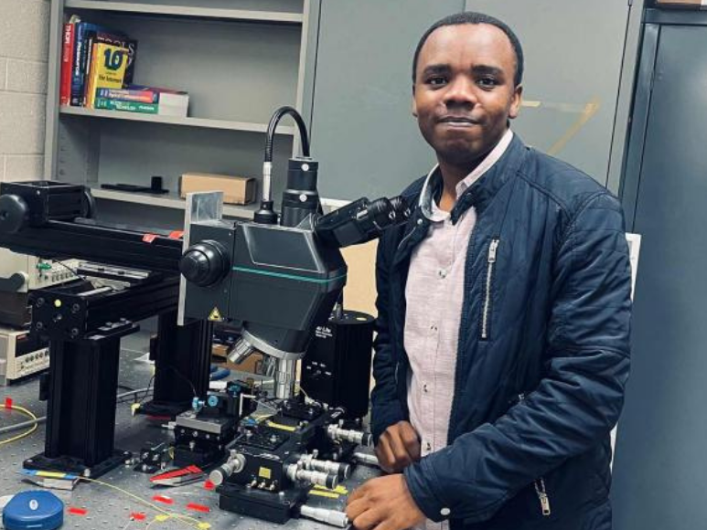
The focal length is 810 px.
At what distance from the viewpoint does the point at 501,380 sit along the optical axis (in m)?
1.26

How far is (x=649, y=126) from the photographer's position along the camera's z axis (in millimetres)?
2370

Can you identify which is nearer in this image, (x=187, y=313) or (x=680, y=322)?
(x=187, y=313)

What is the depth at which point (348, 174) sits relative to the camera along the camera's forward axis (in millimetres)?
2596

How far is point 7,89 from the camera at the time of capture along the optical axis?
9.03ft

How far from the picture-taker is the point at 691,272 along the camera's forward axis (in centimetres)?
237

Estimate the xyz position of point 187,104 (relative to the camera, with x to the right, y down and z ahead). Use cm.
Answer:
(-60, -58, 292)

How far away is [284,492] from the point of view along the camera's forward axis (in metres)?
1.23

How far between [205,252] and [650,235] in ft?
5.24

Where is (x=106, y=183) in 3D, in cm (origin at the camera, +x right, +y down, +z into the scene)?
(-98, -33, 319)

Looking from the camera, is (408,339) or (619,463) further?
(619,463)

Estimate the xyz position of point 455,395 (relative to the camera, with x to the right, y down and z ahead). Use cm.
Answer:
(16, 21, 130)

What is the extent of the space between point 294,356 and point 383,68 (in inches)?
57.8

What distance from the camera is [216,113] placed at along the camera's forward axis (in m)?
3.04

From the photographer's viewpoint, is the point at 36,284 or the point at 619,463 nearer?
the point at 36,284

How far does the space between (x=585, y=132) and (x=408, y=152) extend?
0.54 m

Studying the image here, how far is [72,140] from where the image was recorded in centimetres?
301

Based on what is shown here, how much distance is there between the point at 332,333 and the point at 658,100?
1.37 meters

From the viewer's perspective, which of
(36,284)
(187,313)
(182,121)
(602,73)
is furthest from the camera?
(182,121)

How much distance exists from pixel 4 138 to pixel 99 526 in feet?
6.55

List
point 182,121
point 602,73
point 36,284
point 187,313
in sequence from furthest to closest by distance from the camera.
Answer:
point 182,121 > point 602,73 > point 36,284 > point 187,313

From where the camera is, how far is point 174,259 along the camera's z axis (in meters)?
1.39

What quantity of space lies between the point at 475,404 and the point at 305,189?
430 millimetres
